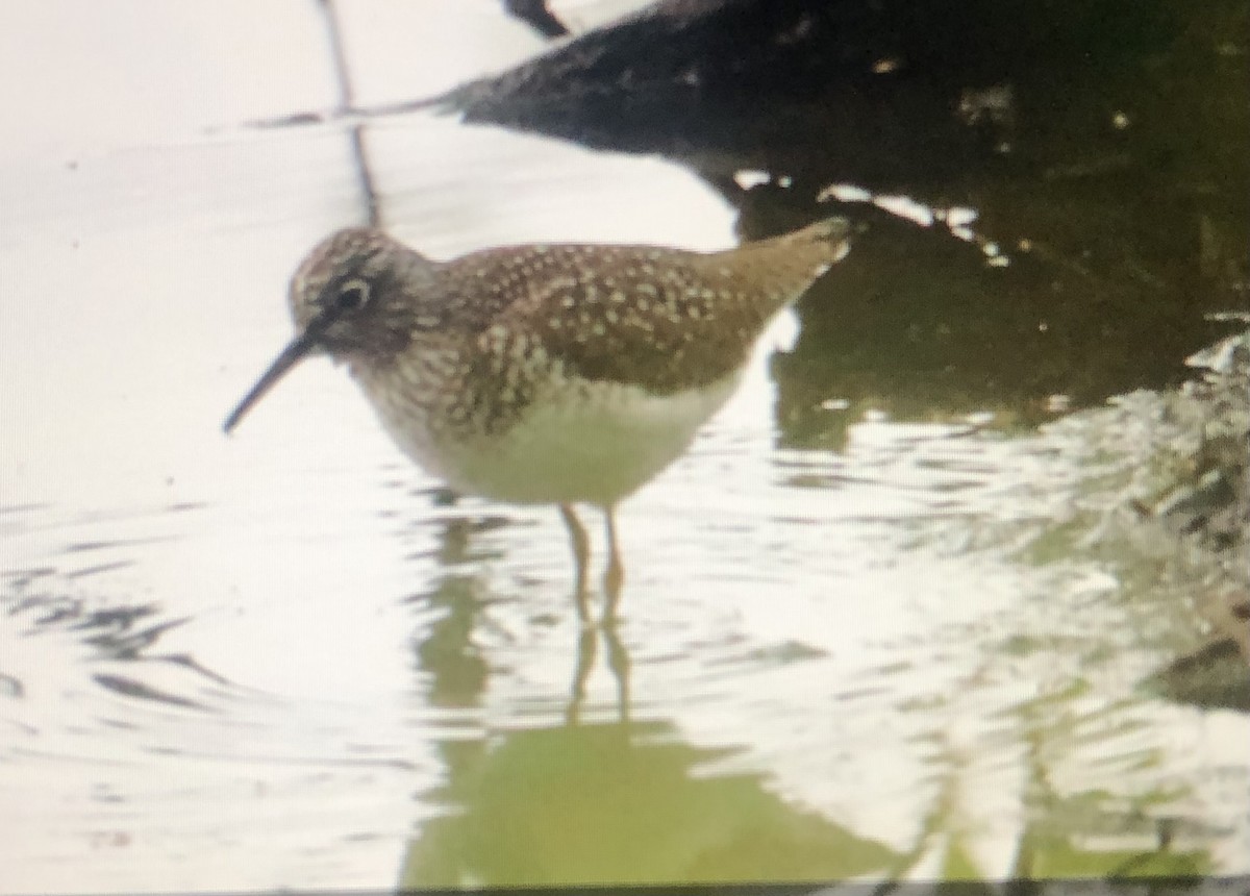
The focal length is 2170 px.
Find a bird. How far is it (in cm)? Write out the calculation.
Pixel: (544, 357)
Endpoints: (258, 377), (844, 252)
Apparent size = sqrt((844 - 258)^2 + (377 - 252)^2) = 599 px
True size: about 13.2 cm
Distance from the camera = focal length * true size / apparent size = 2170 * 13.2 / 599 = 47.8 cm
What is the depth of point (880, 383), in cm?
53.8
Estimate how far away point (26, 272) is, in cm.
51.7
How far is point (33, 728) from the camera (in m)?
0.47
